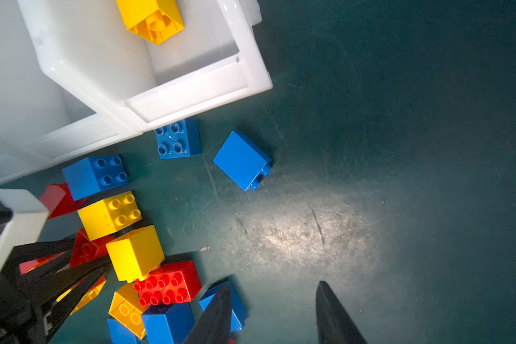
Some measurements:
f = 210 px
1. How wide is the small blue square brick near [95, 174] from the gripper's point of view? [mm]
Best guess: 32 millimeters.
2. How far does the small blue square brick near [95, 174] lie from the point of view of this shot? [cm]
About 20.2 centimeters from the camera.
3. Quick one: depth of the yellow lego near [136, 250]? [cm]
20.7 centimeters or so.
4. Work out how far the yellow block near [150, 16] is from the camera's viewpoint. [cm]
The depth is 16.5 centimeters.
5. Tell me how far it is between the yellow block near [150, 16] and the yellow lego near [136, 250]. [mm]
It comes to 192 millimeters.
